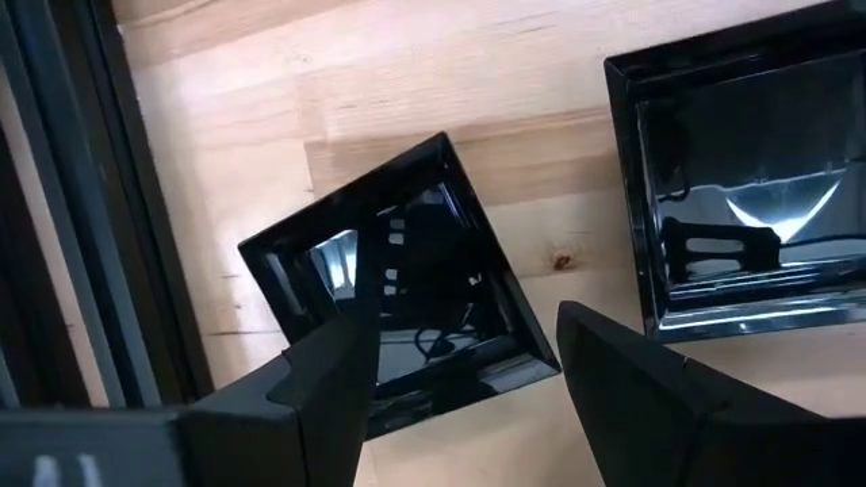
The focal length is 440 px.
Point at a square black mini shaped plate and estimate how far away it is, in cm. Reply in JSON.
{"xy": [386, 256], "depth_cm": 11.4}
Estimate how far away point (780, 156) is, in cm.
9.0
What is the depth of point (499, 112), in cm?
10.1
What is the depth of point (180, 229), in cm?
12.8
